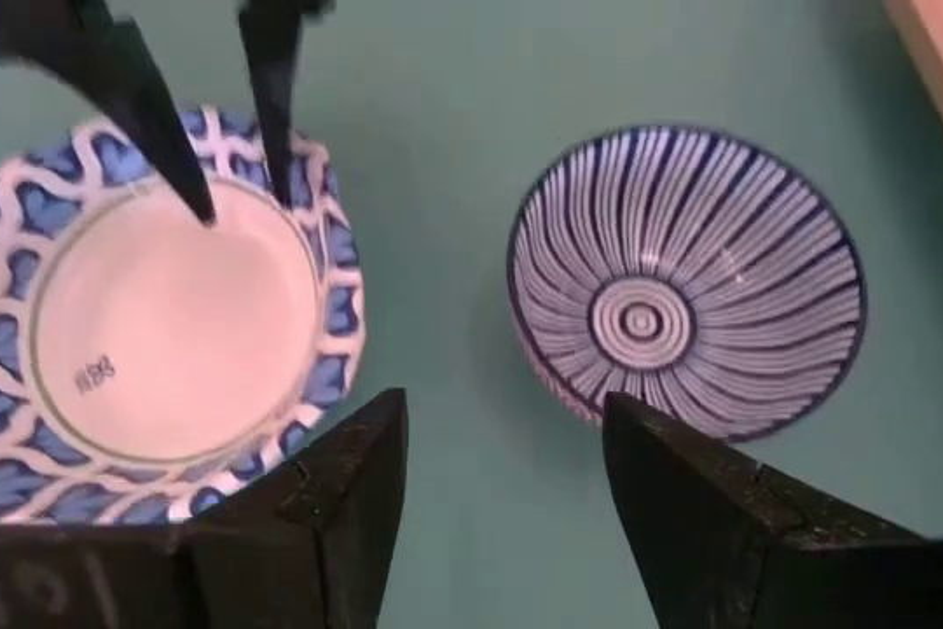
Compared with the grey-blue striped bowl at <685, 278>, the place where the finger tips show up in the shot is lower.
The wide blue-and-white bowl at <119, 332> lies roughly 0.217 m from the fingertips.
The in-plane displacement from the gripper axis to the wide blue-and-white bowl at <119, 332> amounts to 0.162 m to the left and 0.040 m down.
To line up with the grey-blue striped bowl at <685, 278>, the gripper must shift right.
